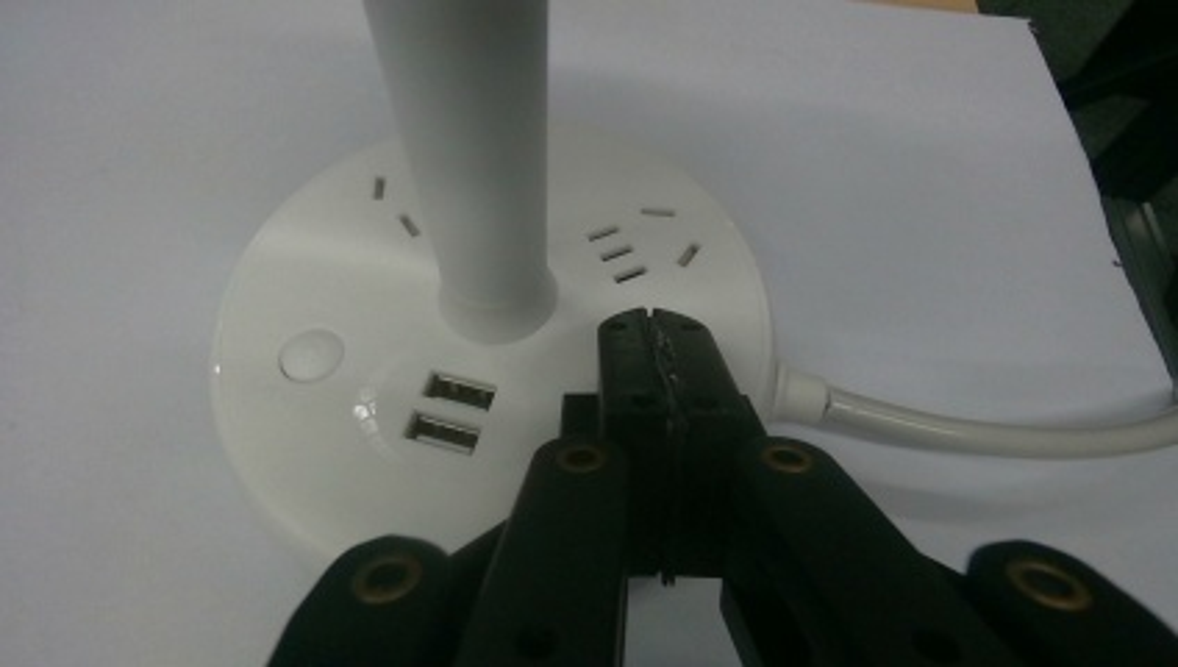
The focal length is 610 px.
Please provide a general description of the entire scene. A glossy white round base with an upright column, socket slots, two USB ports and a round button rests on a white surface. A thick pale cable extends from its right side. A black robotic gripper with its jaws together appears in the foreground, and dark objects are visible at the upper right.
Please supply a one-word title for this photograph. Gripper
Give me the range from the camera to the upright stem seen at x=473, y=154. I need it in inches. 3.4 inches.
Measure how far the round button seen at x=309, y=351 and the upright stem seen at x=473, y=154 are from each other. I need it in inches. 2.3 inches.
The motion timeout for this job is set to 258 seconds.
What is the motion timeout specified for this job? 258 seconds
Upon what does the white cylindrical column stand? On the round white base
